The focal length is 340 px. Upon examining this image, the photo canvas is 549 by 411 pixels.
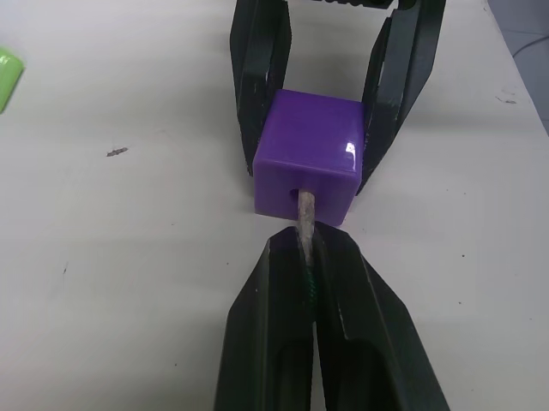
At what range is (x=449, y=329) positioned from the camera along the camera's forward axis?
0.093 m

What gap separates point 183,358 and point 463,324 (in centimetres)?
7.8

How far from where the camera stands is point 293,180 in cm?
9.2

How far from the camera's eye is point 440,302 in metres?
0.097

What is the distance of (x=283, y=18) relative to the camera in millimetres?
104

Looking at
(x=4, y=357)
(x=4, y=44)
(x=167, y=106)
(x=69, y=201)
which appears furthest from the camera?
(x=4, y=44)

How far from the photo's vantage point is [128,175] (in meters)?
0.118

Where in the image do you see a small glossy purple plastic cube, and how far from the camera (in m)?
[306,153], 0.090 m

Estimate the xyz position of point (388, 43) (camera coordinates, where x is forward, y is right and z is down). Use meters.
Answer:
(0.096, 0.032, -0.046)

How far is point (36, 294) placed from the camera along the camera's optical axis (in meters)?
0.097

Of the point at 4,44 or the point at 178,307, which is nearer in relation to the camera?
the point at 178,307

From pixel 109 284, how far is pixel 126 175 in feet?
0.130

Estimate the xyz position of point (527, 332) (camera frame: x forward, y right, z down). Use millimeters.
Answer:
(93, 70, 36)

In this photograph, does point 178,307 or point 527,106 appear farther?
point 527,106

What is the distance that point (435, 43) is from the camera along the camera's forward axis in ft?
0.316

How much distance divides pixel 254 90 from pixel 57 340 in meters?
0.090

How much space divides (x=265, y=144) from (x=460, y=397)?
0.271 feet

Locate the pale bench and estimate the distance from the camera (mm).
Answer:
[129,257], 103 mm

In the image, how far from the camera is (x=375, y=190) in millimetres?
116

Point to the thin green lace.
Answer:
(303, 215)
